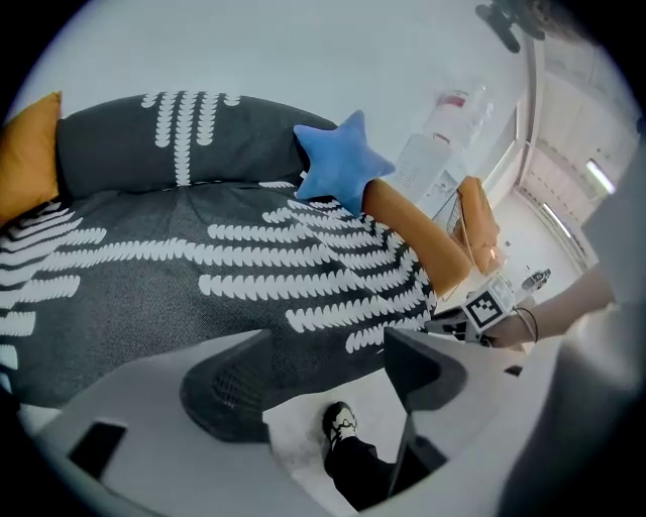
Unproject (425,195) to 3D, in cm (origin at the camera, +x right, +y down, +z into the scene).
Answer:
(51.0, -31.6, 66.8)

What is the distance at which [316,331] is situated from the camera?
20.5cm

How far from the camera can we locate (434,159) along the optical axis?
0.575 m

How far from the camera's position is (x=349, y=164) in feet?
1.341

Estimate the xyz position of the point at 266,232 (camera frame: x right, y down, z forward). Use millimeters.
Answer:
(-121, -50, 301)

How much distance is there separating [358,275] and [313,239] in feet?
0.392

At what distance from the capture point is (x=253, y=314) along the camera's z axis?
184 millimetres

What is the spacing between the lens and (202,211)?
271 millimetres

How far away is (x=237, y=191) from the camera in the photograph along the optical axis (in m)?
0.377

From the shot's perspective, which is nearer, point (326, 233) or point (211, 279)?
point (211, 279)

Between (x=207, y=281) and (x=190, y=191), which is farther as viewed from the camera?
(x=190, y=191)

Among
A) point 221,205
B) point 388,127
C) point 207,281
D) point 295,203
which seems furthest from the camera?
point 388,127

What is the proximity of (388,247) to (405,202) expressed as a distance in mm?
153

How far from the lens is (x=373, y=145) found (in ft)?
2.019

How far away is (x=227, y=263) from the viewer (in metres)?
0.218

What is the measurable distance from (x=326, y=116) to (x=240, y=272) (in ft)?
1.943

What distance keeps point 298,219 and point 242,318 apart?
0.249 meters

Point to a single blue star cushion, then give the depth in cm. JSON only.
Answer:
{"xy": [338, 163], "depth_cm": 40.7}
